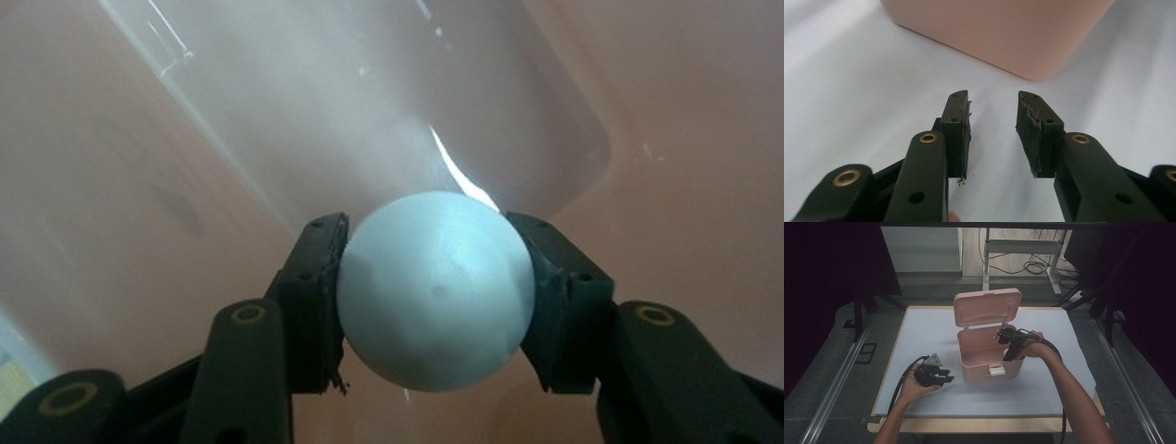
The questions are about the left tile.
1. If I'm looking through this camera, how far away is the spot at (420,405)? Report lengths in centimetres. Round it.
20 centimetres.
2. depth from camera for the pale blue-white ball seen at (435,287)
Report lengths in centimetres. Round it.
8 centimetres.
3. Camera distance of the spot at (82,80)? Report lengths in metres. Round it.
0.17 metres.
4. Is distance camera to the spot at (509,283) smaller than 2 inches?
No.
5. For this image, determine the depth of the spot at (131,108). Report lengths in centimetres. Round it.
17 centimetres.
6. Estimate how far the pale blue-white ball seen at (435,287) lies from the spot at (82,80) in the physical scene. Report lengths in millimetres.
182 millimetres.
